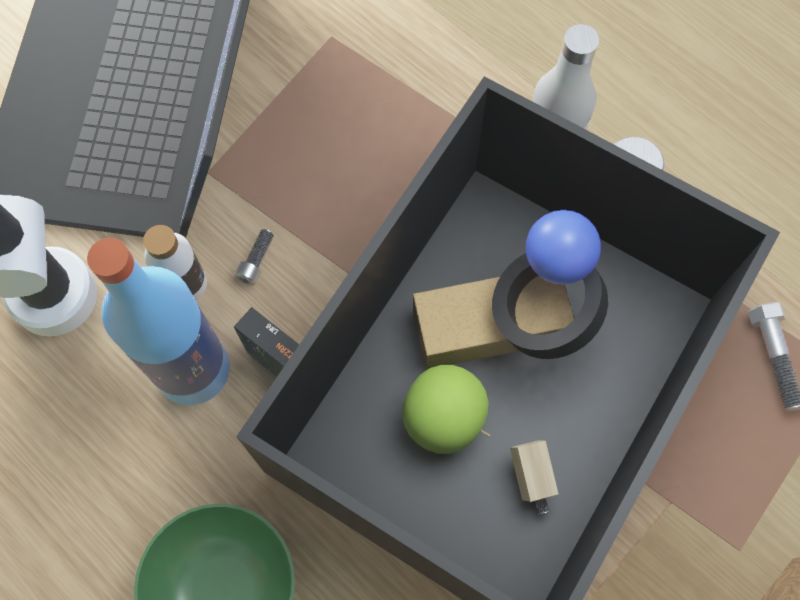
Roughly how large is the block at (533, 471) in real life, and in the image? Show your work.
Actual span ≈ 5.2 cm
Edge pixels: (527, 443), (540, 498)
Span in the image = √((540 - 527)² + (498 - 443)²) = 57 px
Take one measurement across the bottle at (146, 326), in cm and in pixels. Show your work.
Actual span ≈ 7.3 cm
Edge pixels: (122, 350), (187, 288)
Span in the image = √((187 - 122)² + (350 - 288)²) = 90 px
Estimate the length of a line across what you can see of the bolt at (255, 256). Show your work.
Actual span ≈ 6.2 cm
Edge pixels: (243, 282), (268, 231)
Span in the image = √((268 - 243)² + (282 - 231)²) = 57 px
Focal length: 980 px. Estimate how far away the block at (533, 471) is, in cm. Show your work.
Distance from the camera = focal length · actual span / span in the image = 980 · 5.2 / 57 = 89.4 cm
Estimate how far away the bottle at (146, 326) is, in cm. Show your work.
Distance from the camera = focal length · actual span / span in the image = 980 · 7.3 / 90 = 79.5 cm
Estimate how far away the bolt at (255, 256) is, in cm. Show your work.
Distance from the camera = focal length · actual span / span in the image = 980 · 6.2 / 57 = 106.6 cm
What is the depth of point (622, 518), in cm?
77.5
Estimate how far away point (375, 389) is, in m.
0.983
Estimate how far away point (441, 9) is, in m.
1.999
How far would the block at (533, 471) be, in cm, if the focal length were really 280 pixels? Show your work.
Distance from the camera = focal length · actual span / span in the image = 280 · 5.2 / 57 = 25.5 cm
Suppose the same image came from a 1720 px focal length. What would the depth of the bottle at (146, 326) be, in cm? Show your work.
Distance from the camera = focal length · actual span / span in the image = 1720 · 7.3 / 90 = 139.5 cm
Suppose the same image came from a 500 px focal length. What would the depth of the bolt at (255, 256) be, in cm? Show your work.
Distance from the camera = focal length · actual span / span in the image = 500 · 6.2 / 57 = 54.4 cm
